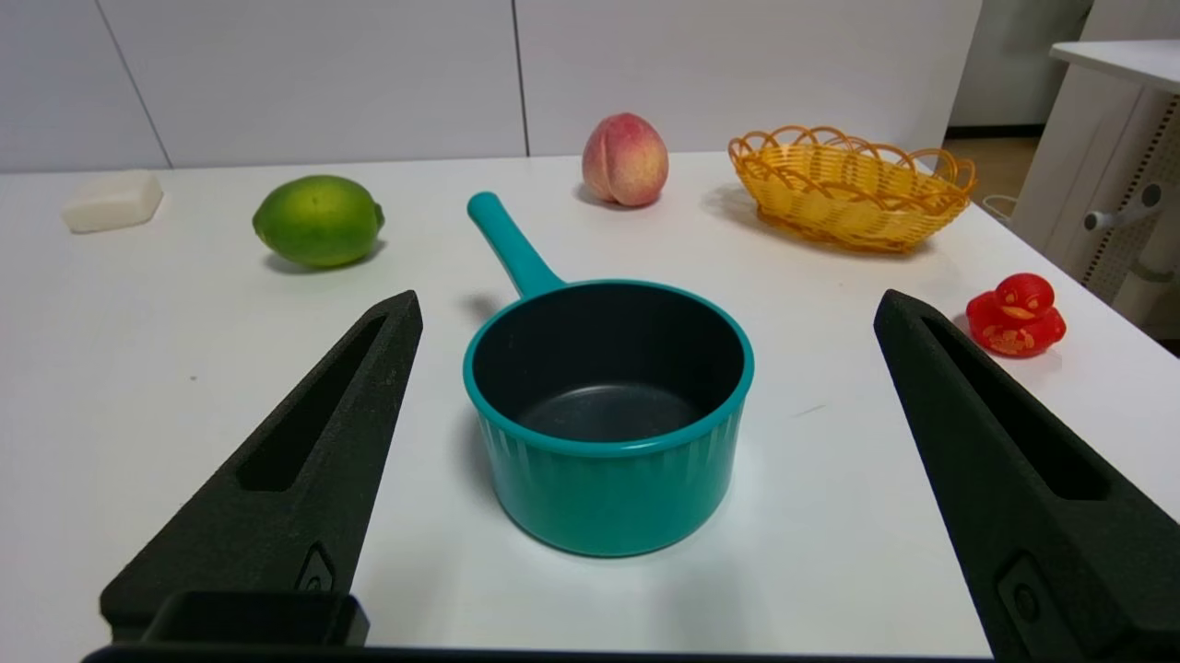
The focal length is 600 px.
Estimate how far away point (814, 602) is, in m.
0.217
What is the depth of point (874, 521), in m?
0.244
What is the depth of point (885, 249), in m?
0.415
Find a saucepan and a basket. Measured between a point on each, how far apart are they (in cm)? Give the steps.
Saucepan: at (607, 414), depth ≈ 29.0 cm
Basket: at (847, 190), depth ≈ 39.4 cm
Gap across the image ≈ 21.0 cm
Depth gap = 39.4 - 29.0 = 10.4 cm
Straight-line distance = √(gap across the image² + depth gap²) = √(21.0² + 10.4²) = 23.4 cm
